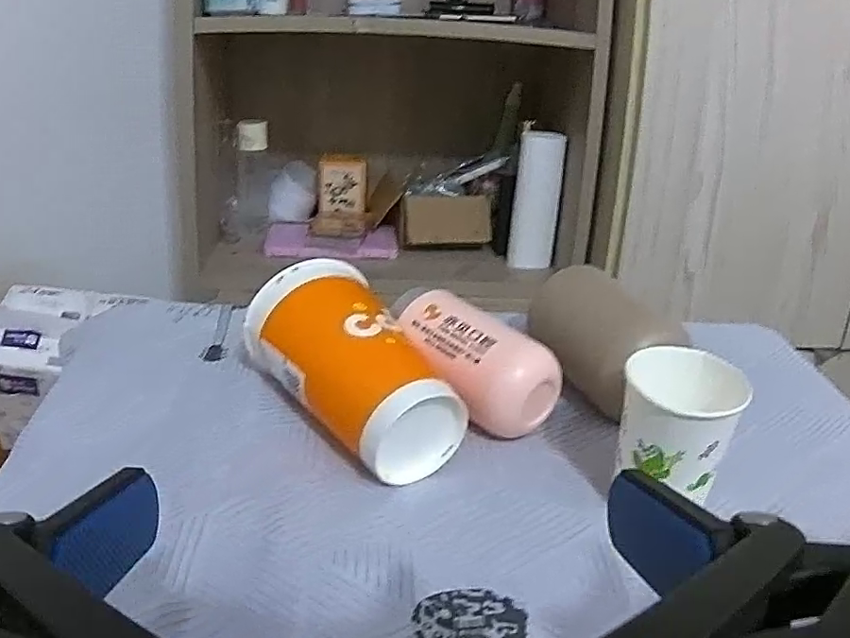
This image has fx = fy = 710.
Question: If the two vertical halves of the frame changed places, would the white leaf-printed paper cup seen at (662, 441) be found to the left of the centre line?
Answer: yes

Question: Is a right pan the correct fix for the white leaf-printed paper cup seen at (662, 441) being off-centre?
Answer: yes

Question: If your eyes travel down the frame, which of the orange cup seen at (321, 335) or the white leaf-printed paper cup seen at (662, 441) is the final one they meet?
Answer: the white leaf-printed paper cup

